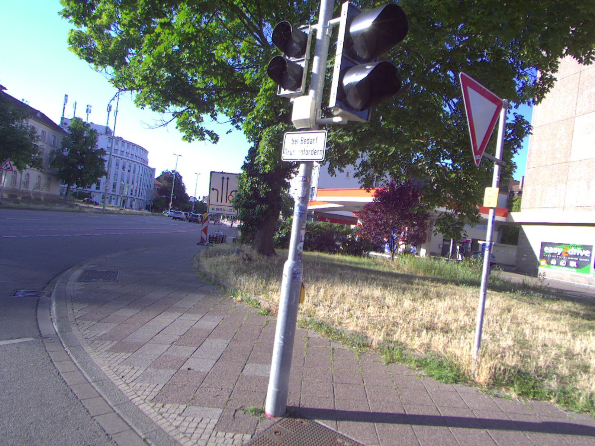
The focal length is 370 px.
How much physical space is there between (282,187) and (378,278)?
3.97 metres

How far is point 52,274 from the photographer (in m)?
7.84

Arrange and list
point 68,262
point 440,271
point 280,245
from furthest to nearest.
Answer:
point 280,245, point 440,271, point 68,262

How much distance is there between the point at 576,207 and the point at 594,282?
4.42m

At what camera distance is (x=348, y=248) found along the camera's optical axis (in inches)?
717

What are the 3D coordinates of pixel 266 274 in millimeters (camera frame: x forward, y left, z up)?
(8634, 708, -1168)

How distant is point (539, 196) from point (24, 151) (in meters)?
54.7

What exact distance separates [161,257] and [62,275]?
354 cm

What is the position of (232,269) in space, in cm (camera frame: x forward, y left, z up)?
(876, 152, -107)

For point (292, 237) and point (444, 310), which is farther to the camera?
point (292, 237)

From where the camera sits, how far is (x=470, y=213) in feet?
27.2

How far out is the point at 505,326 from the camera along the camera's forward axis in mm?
5863

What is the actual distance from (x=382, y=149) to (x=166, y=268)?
6.38 meters

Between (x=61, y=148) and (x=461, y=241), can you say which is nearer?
(x=461, y=241)

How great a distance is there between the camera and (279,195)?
11704 mm

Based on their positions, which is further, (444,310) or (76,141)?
(76,141)

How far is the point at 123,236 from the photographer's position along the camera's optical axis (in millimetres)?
18251

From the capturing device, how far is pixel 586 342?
5225 mm

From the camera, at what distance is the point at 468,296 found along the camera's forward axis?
28.4 feet

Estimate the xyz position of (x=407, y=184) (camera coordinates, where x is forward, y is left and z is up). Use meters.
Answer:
(15.66, -4.77, 1.61)

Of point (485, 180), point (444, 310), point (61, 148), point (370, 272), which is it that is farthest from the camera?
point (61, 148)

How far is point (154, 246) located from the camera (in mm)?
16057

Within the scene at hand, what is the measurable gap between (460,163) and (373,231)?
24.4ft
